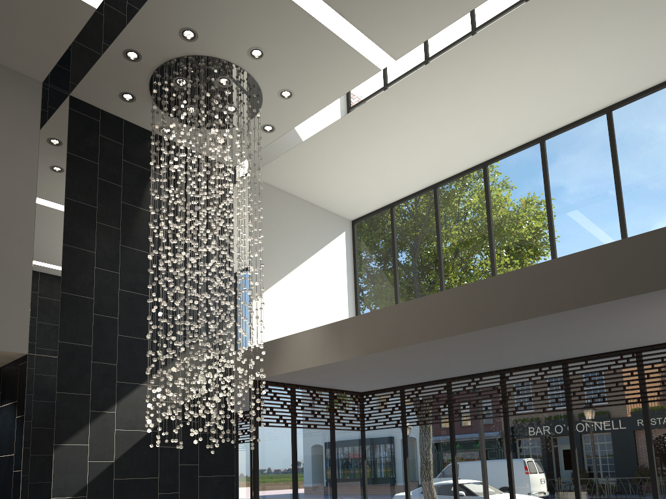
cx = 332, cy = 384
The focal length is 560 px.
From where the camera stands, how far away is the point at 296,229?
9.01m

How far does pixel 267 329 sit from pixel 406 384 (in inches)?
92.0

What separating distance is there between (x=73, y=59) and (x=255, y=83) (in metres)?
1.95

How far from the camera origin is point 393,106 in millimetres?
6960

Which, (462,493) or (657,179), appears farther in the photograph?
(462,493)

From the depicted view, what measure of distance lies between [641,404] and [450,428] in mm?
2588

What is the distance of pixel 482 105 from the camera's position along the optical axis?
7.01 meters

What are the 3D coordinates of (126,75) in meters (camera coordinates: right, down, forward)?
(-2.31, -3.46, 6.27)

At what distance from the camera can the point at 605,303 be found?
4.74 metres

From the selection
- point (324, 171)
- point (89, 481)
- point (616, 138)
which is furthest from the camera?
point (324, 171)

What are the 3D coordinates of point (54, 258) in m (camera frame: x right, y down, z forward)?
(-3.07, -1.39, 6.18)

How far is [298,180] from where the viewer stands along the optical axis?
8.65m

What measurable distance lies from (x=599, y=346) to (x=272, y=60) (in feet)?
16.0

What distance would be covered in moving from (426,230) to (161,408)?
4969mm

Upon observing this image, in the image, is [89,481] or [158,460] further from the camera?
[158,460]

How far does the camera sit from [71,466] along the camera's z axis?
6012 mm

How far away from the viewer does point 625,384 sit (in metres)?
6.62

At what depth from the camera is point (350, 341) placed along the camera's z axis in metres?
6.68

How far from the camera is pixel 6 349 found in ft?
18.7

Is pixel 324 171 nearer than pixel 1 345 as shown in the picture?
No

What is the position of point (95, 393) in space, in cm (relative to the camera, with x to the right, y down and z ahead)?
(-267, 10, 630)

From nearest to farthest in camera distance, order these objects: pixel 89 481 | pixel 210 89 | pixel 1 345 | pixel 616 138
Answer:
pixel 1 345 → pixel 89 481 → pixel 210 89 → pixel 616 138

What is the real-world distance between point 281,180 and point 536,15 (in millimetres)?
4169
